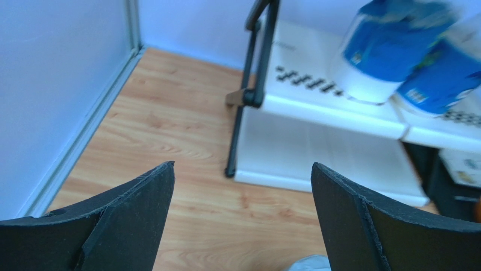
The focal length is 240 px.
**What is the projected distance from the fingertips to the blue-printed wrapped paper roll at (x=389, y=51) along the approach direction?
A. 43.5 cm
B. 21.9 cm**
B.

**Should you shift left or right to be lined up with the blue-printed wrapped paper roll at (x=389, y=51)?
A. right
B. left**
A.

